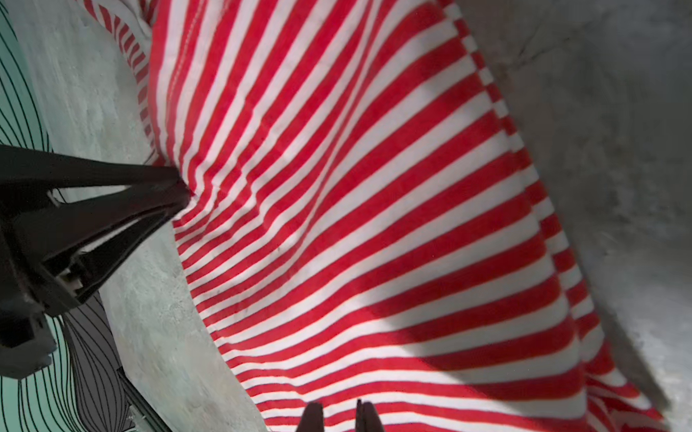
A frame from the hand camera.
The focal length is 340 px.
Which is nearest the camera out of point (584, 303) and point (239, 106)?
point (584, 303)
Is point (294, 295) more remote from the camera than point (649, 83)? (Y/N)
Y
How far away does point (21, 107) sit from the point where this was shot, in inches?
18.5 in
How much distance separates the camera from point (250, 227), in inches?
6.6 in
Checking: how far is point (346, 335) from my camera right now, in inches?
5.3 in
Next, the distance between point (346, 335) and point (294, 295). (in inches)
1.2 in
